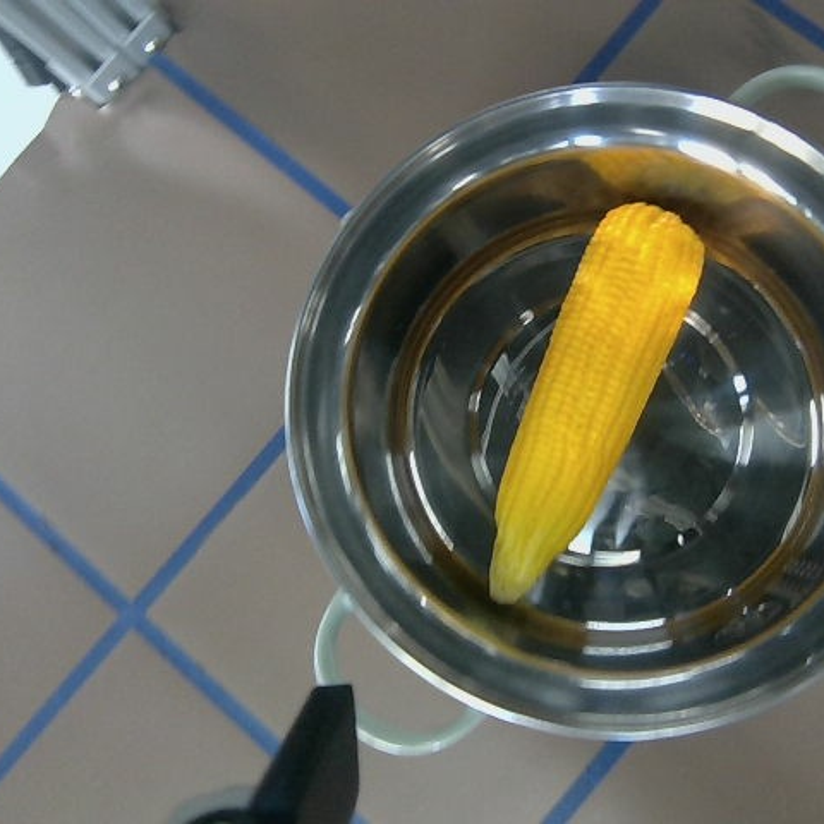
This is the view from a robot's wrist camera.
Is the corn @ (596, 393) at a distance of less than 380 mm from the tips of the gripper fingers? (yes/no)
Yes.
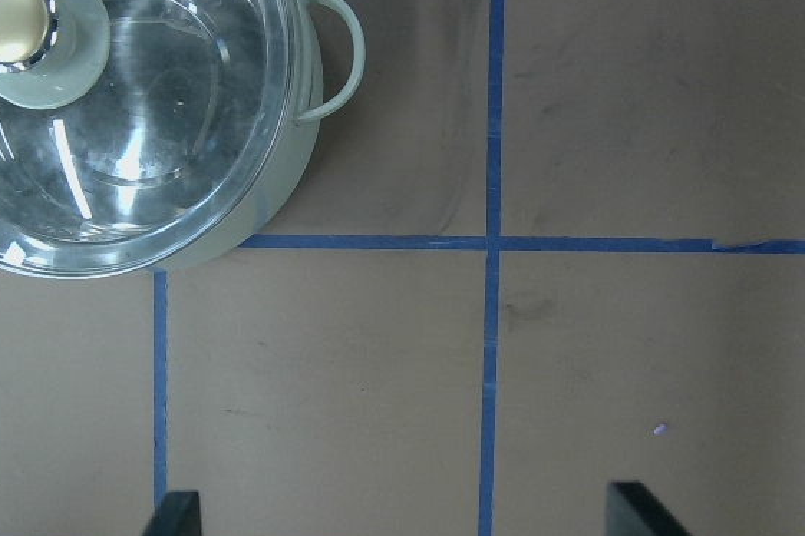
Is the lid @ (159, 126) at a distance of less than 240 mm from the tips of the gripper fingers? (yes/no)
No.
